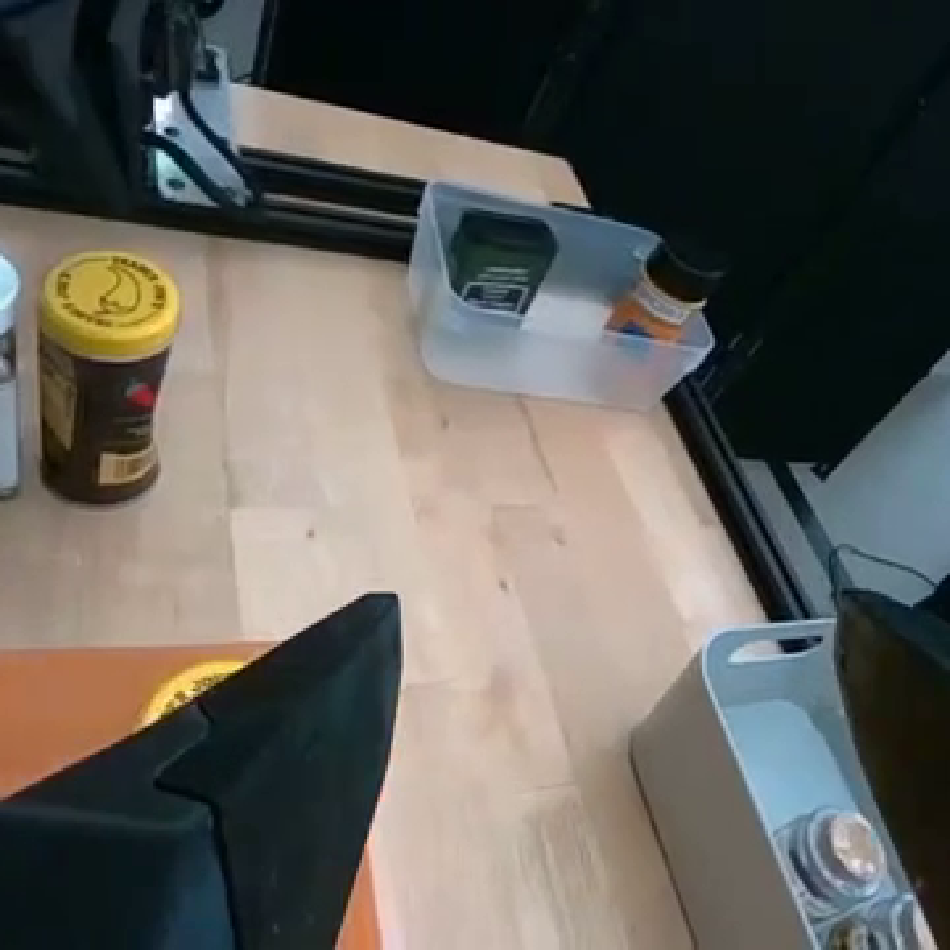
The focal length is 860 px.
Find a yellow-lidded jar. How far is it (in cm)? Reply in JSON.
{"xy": [106, 291], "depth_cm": 32.0}
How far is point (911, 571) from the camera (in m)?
2.061
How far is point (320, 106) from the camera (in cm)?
66.8
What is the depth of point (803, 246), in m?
1.498
